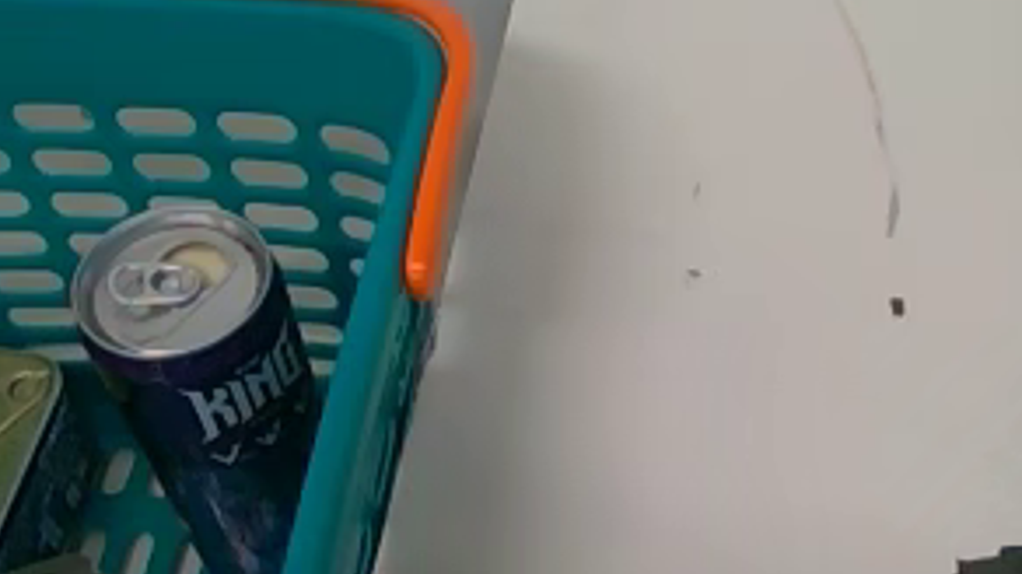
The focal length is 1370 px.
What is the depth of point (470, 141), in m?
0.435
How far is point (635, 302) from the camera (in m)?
0.387
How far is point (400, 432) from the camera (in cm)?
36.2
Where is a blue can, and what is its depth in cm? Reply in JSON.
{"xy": [183, 299], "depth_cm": 37.2}
